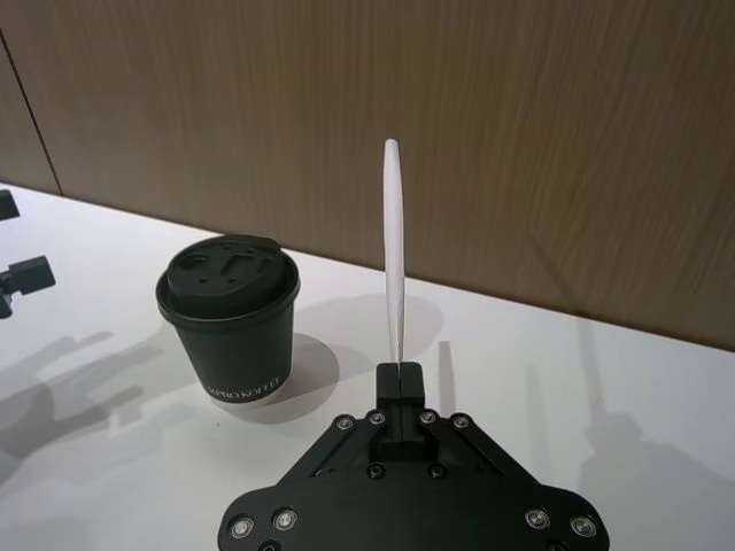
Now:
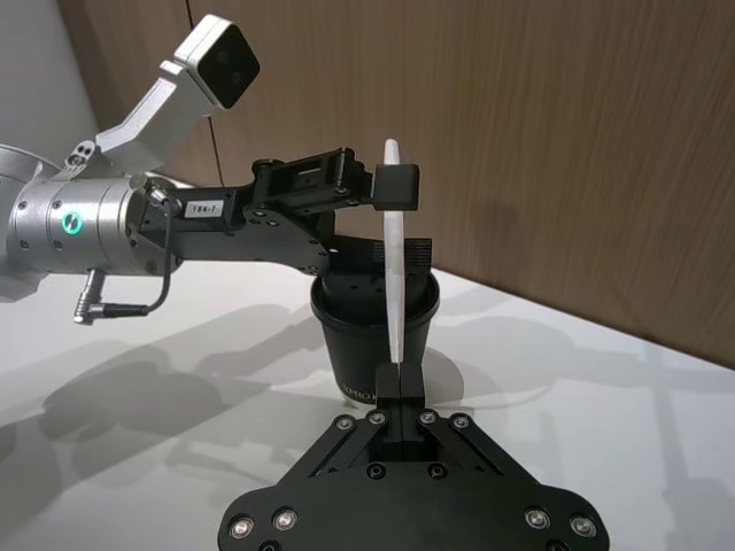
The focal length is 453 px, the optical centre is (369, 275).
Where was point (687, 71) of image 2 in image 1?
[509, 42]
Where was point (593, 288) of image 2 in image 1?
[454, 255]
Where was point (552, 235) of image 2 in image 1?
[412, 207]
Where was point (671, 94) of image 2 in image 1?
[499, 64]
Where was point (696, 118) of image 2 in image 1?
[522, 86]
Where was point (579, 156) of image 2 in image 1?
[426, 127]
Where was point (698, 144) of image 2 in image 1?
[527, 110]
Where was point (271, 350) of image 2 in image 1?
[127, 362]
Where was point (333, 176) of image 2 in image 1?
moved
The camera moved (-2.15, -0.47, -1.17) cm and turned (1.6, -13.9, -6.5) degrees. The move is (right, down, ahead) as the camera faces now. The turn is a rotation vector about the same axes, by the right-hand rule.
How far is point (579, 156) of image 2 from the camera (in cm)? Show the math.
Match in image 1: (426, 127)
Lens distortion: small
Without the rotation = (426, 127) rotated by (-1.6, 13.9, 6.5) degrees = (559, 146)
Disparity in x = 559 − 579 = -20 px
Pixels from centre = 559 − 369 = 190 px
Depth = (focal length × move right − pixels from centre × move ahead) ÷ disparity = (453 × (-2.15) − 190 × (-1.17)) ÷ (-20) = (-973.95 − (-222.3)) ÷ (-20) = -751.65 ÷ (-20) = 37.6 cm
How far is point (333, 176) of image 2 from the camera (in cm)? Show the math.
Match in image 1: it moved, so can't triangulate
Estimated depth ≈ 19.2 cm
